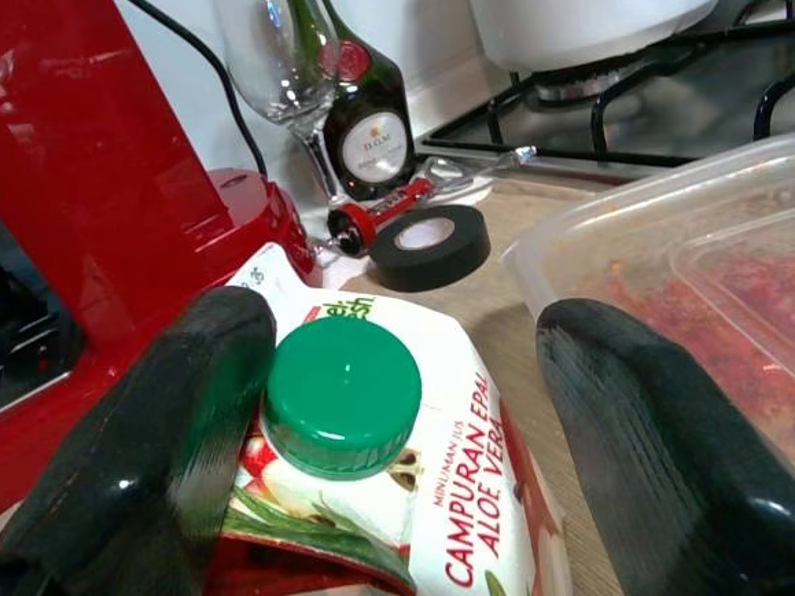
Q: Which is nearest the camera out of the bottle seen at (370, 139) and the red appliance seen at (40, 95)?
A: That's the red appliance.
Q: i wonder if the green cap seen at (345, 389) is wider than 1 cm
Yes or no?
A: Yes
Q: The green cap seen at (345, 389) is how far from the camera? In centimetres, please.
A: That's 9 cm.
